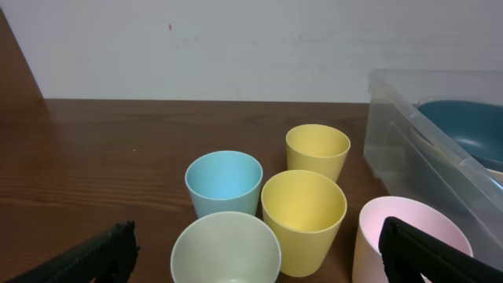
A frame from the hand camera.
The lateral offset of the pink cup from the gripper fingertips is 14 centimetres right.
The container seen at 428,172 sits 23 centimetres from the gripper's fingertips.
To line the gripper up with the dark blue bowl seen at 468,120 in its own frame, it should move 32 centimetres right and 6 centimetres down.
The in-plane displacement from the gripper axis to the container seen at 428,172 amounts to 17 centimetres right and 6 centimetres down.
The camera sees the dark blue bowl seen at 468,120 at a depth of 37 centimetres.
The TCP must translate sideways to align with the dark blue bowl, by 32 centimetres right.
